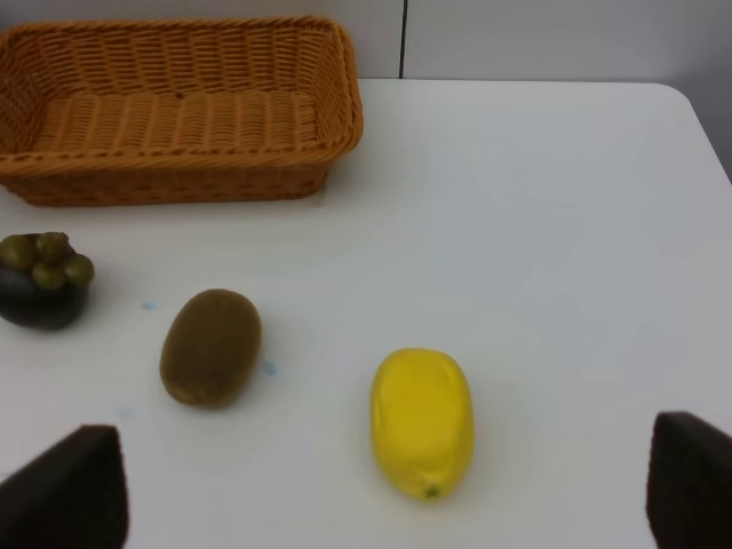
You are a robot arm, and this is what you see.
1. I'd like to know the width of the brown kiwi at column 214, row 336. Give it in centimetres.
Approx. 5.4 cm.
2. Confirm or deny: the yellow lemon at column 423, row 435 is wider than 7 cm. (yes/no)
No.
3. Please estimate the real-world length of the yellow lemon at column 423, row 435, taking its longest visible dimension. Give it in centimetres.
Approx. 8.2 cm.
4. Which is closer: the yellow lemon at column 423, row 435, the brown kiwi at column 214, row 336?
The yellow lemon.
